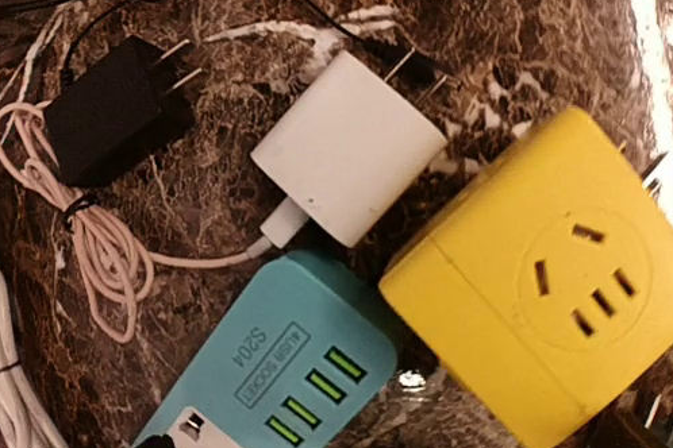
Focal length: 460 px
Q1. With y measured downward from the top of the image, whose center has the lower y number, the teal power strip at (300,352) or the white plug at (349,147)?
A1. The white plug

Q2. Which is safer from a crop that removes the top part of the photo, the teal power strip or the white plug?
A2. The teal power strip

